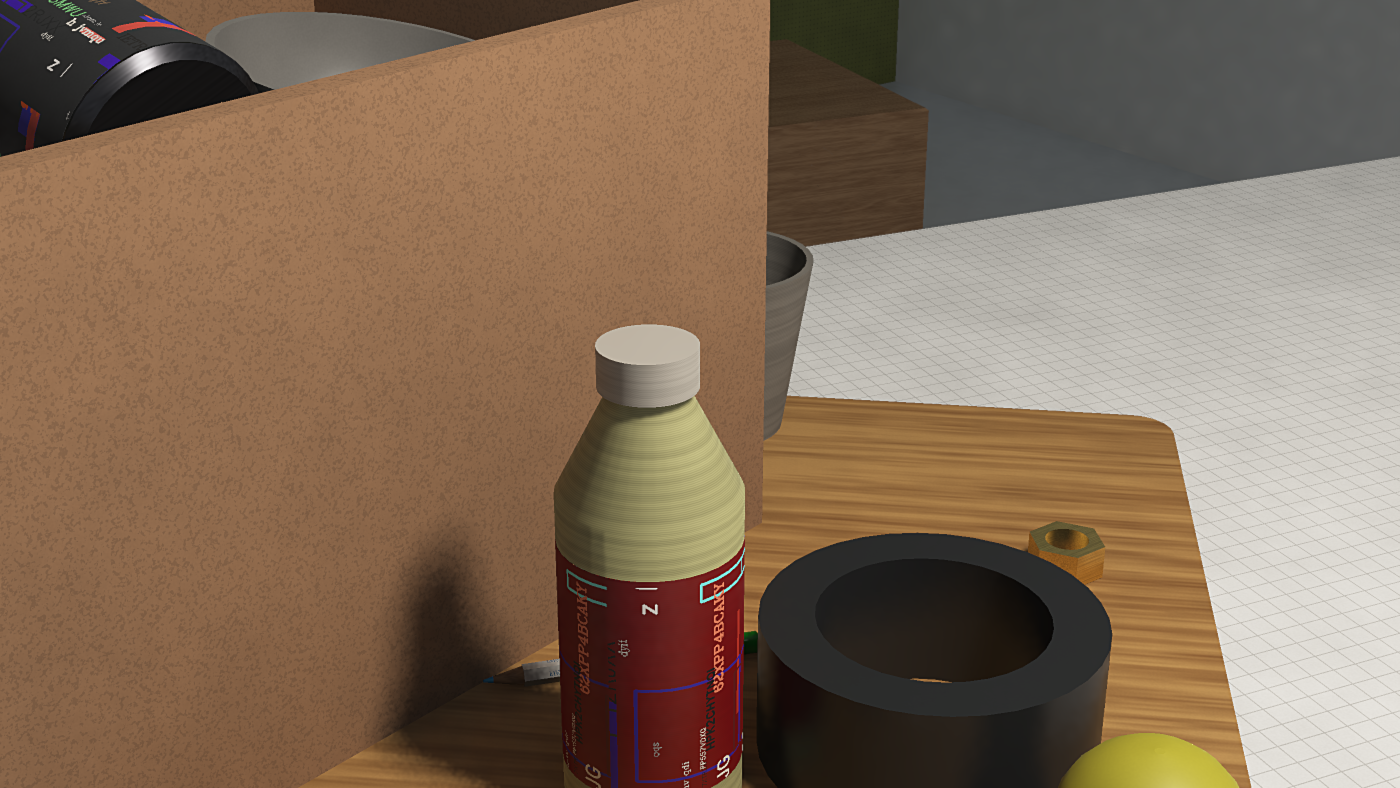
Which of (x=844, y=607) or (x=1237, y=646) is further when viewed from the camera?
(x=1237, y=646)

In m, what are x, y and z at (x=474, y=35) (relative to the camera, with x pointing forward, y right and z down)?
(0.758, -0.092, -0.146)

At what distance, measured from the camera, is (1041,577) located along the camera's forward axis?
617 mm

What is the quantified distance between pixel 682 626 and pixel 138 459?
15.9 centimetres

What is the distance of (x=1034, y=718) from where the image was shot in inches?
21.67

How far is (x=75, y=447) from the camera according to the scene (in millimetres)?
493

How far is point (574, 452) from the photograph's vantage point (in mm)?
542

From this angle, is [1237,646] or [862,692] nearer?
[862,692]

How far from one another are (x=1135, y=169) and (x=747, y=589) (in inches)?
122.03

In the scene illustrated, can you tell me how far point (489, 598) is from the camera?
0.638 metres

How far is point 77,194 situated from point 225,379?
0.243 feet

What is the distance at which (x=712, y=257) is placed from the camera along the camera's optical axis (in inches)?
26.82

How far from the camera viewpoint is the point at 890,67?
4.232 metres

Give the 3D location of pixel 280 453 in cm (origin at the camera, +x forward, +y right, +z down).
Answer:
(54.8, -12.4, 1.8)

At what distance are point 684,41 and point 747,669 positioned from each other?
220 millimetres

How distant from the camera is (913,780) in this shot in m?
0.554

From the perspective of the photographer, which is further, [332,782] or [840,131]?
[840,131]
